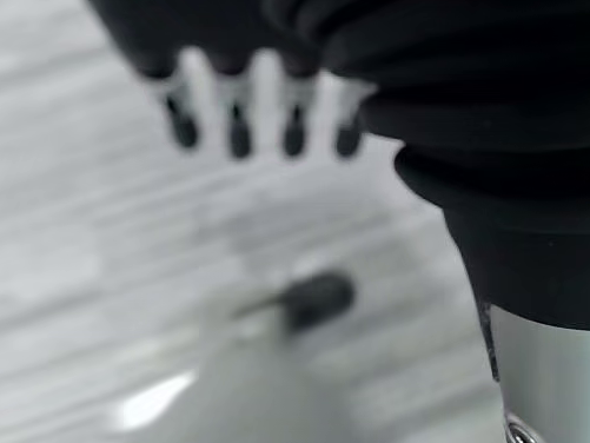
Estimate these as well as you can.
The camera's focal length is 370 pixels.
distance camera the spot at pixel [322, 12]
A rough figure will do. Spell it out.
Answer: three inches
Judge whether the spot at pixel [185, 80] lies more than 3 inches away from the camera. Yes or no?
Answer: yes
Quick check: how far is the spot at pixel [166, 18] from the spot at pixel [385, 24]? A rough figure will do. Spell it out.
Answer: two inches
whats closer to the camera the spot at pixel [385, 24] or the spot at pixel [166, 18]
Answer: the spot at pixel [385, 24]
